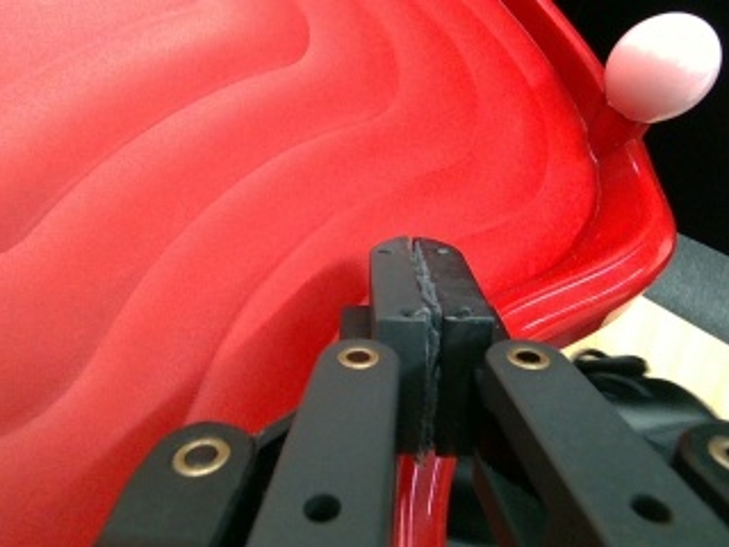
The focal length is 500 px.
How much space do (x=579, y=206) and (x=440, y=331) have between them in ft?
0.34

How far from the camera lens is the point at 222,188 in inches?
4.20

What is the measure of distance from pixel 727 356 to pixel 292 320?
0.58 m

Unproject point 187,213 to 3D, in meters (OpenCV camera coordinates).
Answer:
(-0.037, -0.013, 0.102)

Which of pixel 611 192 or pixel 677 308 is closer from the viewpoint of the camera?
pixel 611 192

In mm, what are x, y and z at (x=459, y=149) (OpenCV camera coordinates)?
(27, -36, 142)

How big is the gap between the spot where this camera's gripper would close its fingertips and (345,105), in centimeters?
5.5

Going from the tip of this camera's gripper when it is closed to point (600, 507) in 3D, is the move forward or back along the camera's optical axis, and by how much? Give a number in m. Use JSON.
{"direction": "back", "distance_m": 0.066}

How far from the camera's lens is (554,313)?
4.19 inches

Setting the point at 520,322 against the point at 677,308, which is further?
the point at 677,308

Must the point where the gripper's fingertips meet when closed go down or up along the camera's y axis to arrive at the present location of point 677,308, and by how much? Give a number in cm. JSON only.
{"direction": "down", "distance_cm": 8.5}

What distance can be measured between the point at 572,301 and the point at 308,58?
89 mm

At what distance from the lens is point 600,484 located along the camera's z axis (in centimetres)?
5.1

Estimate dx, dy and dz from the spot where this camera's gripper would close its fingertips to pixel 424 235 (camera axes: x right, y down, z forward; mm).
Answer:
(6, -17, 14)

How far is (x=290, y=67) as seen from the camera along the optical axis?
0.12m

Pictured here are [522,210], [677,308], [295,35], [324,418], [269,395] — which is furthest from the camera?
[677,308]

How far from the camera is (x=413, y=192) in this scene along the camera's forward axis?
13.1 centimetres

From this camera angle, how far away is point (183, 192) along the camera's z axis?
0.337 ft

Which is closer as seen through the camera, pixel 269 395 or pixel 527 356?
pixel 527 356

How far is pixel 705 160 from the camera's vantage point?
119.3 centimetres

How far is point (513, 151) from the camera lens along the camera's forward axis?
0.501 ft

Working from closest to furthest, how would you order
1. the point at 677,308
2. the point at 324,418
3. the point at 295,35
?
the point at 324,418 → the point at 295,35 → the point at 677,308

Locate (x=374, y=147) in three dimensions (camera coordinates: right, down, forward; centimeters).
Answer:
(0.3, -3.3, 12.9)

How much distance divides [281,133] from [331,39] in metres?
0.03

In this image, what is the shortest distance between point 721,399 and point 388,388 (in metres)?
0.56

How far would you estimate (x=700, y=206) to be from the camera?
1.28 meters

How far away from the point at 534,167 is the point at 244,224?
0.10 m
